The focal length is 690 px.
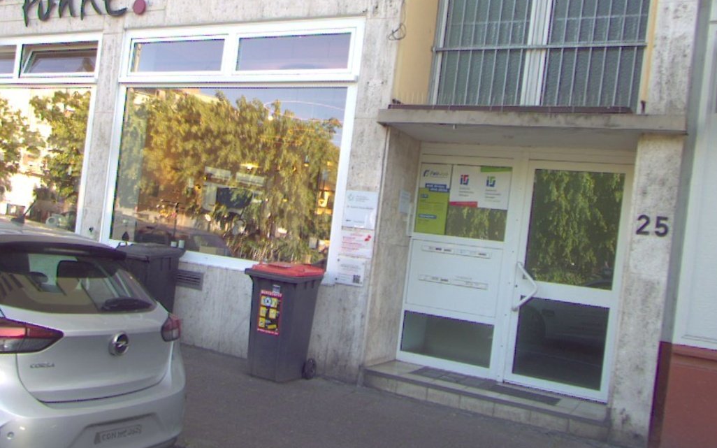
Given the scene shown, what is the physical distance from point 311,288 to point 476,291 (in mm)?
1707

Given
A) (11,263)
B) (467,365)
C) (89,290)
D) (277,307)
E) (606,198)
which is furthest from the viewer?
(467,365)

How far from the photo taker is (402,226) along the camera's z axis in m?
7.15

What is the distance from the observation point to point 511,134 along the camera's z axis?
6.46 meters

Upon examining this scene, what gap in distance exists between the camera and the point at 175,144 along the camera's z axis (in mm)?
14517

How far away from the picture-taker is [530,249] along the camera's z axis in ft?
22.8

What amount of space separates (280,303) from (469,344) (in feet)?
9.58

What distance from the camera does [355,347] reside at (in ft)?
21.9

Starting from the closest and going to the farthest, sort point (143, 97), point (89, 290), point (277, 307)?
point (89, 290) → point (277, 307) → point (143, 97)

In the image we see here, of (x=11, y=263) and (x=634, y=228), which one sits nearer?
(x=11, y=263)

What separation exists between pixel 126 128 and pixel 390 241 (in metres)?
3.71

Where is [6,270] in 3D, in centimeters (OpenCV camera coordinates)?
(-170, 22, 317)

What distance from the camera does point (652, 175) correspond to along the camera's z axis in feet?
18.9

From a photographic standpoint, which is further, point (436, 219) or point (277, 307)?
point (436, 219)

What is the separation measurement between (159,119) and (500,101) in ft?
29.3

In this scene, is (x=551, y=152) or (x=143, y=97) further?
(x=143, y=97)

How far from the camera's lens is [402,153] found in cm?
701

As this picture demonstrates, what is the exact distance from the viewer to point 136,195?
8.63 m

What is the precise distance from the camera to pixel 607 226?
21.9 feet

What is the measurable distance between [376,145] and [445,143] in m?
0.97

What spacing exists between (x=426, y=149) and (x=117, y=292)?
171 inches

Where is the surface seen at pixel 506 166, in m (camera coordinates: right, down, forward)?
(1.46, -0.54, 7.13)

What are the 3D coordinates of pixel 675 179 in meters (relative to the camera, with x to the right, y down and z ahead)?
(2.44, -0.33, 5.69)
